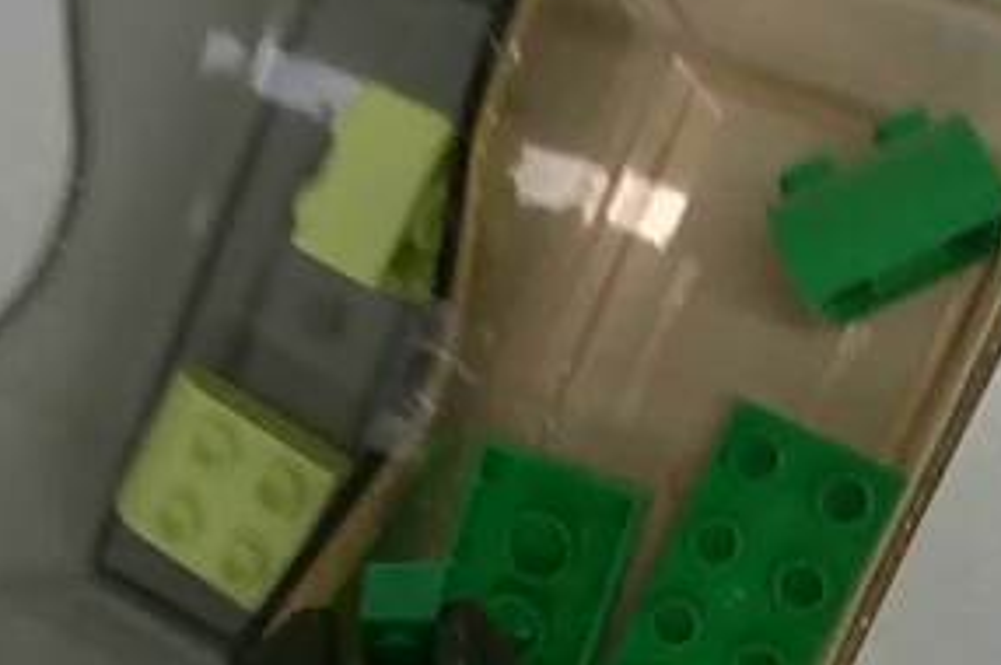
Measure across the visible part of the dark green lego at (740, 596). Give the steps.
Physical size: about 3.2 cm
Edges: (663, 557), (832, 642)
Apparent size = sqrt((832 - 663)^2 + (642 - 557)^2) = 189 px
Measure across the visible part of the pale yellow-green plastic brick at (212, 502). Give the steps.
Physical size: about 3.5 cm
Edges: (176, 560), (271, 409)
Apparent size = sqrt((271 - 176)^2 + (560 - 409)^2) = 178 px
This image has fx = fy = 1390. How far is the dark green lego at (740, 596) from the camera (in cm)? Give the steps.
Depth = focal length * physical size / apparent size = 1390 * 3.2 / 189 = 23.5 cm
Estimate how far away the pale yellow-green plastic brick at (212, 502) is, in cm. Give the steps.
Depth = focal length * physical size / apparent size = 1390 * 3.5 / 178 = 27.3 cm
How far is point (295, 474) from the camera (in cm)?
25.9
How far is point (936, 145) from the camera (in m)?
0.197
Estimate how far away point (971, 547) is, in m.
0.238
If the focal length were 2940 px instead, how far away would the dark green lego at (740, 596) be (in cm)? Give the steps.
Depth = focal length * physical size / apparent size = 2940 * 3.2 / 189 = 49.8 cm
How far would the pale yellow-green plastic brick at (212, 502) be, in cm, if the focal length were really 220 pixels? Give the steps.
Depth = focal length * physical size / apparent size = 220 * 3.5 / 178 = 4.3 cm
